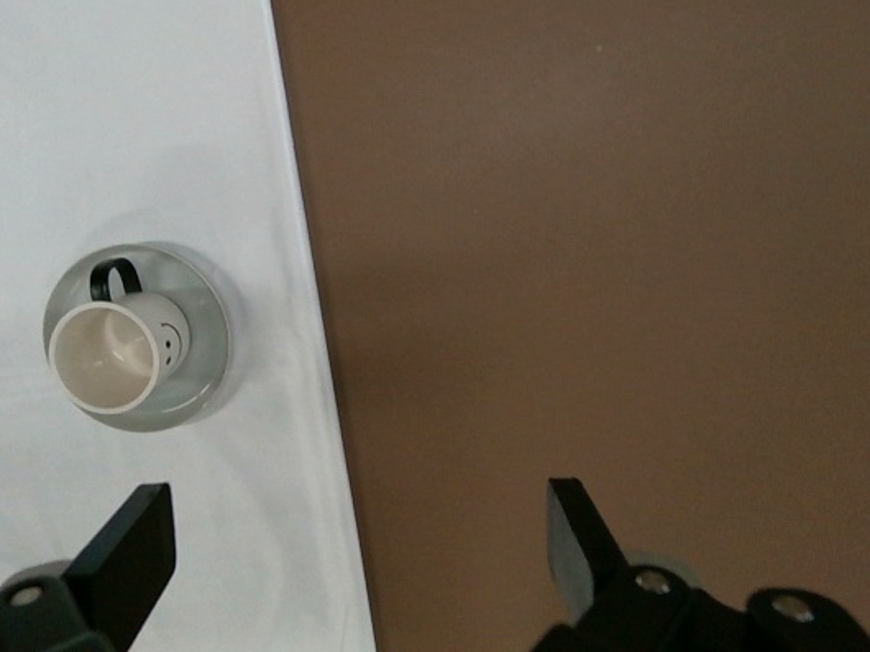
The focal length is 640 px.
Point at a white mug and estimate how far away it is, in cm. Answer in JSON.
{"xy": [120, 347], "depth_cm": 61.2}
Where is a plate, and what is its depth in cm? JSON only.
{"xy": [166, 275], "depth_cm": 60.1}
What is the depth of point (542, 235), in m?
0.584
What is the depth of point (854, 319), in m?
0.573
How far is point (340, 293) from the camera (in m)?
0.605
